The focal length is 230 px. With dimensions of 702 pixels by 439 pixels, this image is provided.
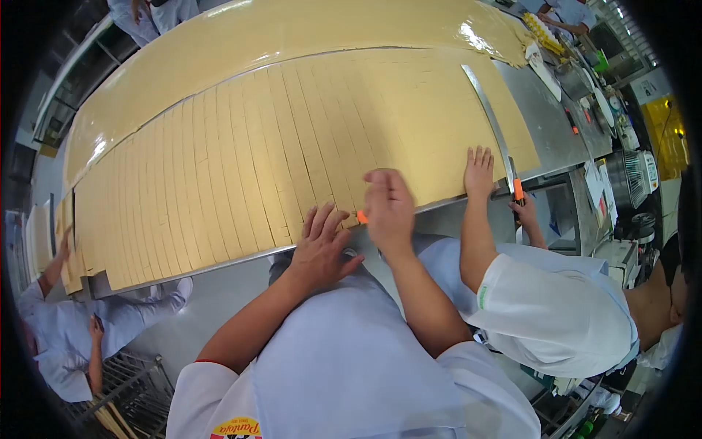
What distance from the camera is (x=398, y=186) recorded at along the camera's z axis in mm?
321

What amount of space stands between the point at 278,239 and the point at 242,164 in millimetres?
192

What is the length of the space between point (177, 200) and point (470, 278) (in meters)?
0.67

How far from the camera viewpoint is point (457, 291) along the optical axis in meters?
0.47

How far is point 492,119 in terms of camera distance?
0.56m

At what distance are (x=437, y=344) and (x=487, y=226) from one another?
242mm

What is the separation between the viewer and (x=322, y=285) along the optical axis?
1.371ft

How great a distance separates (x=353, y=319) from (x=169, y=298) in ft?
4.78

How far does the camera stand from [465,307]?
1.455 feet

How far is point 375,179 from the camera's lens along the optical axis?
0.32 m

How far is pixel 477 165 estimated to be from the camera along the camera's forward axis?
519 mm

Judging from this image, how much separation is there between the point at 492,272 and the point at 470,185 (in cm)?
27.0

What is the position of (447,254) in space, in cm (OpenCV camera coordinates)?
(25.5, 9.0, 56.7)

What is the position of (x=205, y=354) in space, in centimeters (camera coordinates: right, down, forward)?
(-25.0, 22.5, 27.3)

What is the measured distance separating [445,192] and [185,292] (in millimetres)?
1765

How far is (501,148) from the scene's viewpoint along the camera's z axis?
0.55m

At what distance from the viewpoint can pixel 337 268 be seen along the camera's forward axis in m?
0.42

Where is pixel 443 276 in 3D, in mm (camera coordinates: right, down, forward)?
(225, 136, 517)
